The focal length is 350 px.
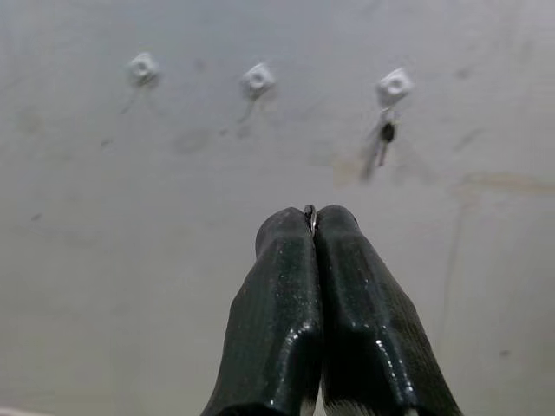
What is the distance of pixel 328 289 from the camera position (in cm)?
6.5

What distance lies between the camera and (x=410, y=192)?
0.626 meters

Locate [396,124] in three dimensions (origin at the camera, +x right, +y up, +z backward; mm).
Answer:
(208, 133, -591)

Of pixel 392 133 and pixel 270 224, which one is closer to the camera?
pixel 270 224

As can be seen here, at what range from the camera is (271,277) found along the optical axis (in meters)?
0.064

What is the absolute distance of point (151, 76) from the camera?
66.7 centimetres

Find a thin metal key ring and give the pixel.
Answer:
(310, 211)

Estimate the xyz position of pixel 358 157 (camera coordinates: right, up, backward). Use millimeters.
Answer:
(151, 81, -623)

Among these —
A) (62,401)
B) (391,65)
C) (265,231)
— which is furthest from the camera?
(62,401)

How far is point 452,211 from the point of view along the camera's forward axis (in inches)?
24.52

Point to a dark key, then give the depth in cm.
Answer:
[383, 139], 60.1 cm

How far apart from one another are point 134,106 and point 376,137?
47.0 cm

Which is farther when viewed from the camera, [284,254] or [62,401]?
[62,401]

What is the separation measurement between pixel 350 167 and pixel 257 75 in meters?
0.231

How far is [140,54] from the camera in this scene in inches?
26.03

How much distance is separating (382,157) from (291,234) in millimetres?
577

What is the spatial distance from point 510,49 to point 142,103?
644mm

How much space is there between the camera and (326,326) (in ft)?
0.204

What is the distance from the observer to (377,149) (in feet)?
2.005
